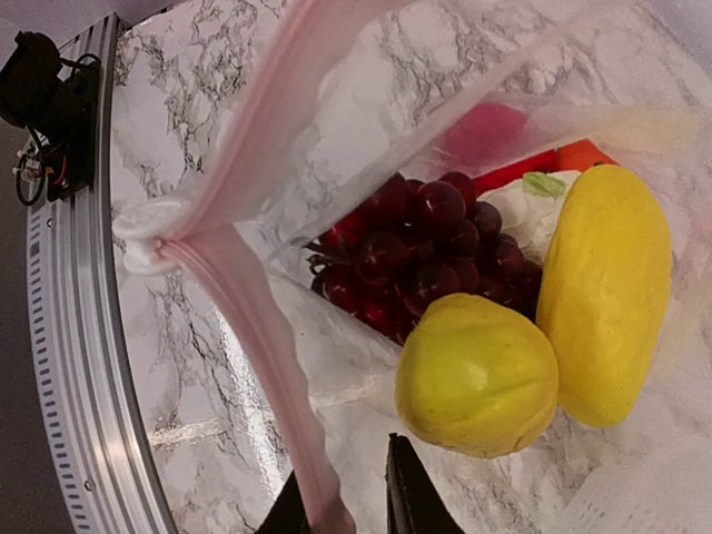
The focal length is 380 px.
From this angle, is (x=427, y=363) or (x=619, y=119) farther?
(x=619, y=119)

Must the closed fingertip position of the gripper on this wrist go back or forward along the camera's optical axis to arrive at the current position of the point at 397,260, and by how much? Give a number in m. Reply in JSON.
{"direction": "forward", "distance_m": 0.070}

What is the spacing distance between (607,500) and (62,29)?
2.894 feet

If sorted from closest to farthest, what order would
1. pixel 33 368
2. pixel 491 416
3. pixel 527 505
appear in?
pixel 491 416, pixel 527 505, pixel 33 368

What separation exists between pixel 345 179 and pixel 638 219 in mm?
217

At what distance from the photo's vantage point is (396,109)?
31.2 centimetres

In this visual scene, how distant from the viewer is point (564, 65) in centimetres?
30.5

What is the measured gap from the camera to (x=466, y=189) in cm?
18.0

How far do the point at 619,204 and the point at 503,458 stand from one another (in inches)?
7.65

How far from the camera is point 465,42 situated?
323 millimetres

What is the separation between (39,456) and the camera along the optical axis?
0.28 meters

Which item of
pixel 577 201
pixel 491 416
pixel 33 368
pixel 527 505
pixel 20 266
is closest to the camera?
pixel 491 416

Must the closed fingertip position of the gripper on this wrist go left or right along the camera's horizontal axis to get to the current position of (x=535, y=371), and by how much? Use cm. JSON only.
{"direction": "right", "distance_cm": 6.0}

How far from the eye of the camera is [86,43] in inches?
16.39

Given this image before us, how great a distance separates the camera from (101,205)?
33.1 cm

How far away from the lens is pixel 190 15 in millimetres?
389

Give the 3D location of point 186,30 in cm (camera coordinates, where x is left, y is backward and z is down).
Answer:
(19.5, -38.0, -28.4)

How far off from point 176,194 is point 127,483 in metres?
0.26

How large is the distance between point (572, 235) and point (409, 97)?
0.733ft

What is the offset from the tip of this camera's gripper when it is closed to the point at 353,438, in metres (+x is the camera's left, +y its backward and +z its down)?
(-0.004, -0.157, 0.071)

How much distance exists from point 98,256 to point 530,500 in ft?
1.40

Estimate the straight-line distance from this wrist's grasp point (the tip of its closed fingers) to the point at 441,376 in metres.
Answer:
0.04

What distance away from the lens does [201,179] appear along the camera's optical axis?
0.32m

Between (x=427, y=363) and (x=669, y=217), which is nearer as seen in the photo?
(x=427, y=363)

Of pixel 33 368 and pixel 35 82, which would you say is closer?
pixel 35 82

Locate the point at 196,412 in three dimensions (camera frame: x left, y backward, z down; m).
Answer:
(0.118, -0.270, 0.116)

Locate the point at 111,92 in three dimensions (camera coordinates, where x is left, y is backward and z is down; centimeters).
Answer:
(28.5, -37.4, -20.7)
